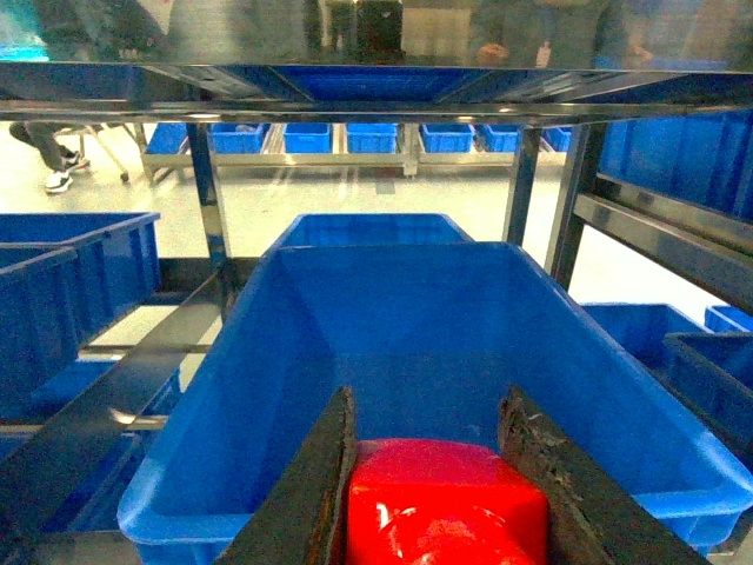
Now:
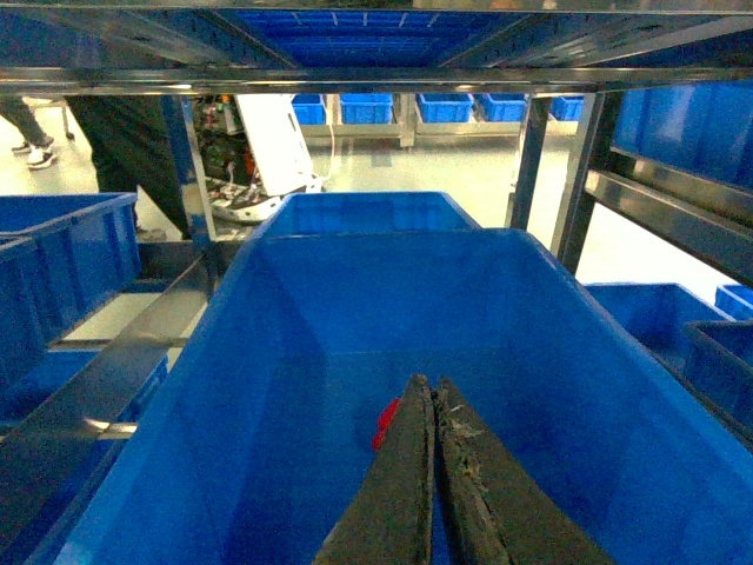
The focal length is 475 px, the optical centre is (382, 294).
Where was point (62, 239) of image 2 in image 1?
[97, 250]
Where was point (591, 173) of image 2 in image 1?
[580, 197]
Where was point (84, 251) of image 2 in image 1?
[113, 263]
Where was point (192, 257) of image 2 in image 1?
[208, 272]
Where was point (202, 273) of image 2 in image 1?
[218, 287]
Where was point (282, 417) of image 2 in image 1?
[296, 407]
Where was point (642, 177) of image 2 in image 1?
[627, 201]
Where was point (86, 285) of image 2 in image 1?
[113, 294]
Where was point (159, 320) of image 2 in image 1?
[179, 328]
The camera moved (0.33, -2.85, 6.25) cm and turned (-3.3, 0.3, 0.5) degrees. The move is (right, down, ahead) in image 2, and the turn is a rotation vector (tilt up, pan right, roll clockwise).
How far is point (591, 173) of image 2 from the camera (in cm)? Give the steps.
Match in image 1: (580, 197)
Lens distortion: small
Corrected for the turn = (580, 197) rotated by (3.3, -0.3, -0.5) degrees = (579, 167)
Shift in x = 579 − 591 = -12 px
Pixels from centre = 579 − 382 = 197 px
Depth = (focal length × move right − pixels from centre × move ahead) ÷ shift = (475 × 0.33 − 197 × 6.25) ÷ (-12) = (156.75 − 1231.25) ÷ (-12) = -1074.5 ÷ (-12) = 89.5 cm
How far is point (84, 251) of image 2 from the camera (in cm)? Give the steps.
Match in image 1: (113, 263)
Lens distortion: small
Corrected for the turn = (113, 263) rotated by (3.3, -0.3, -0.5) degrees = (108, 238)
Shift in x = 108 − 84 = 24 px
Pixels from centre = 108 − 382 = -274 px
Depth = (focal length × move right − pixels from centre × move ahead) ÷ shift = (475 × 0.33 − (-274) × 6.25) ÷ 24 = (156.75 − (-1712.5)) ÷ 24 = 1869.25 ÷ 24 = 77.9 cm
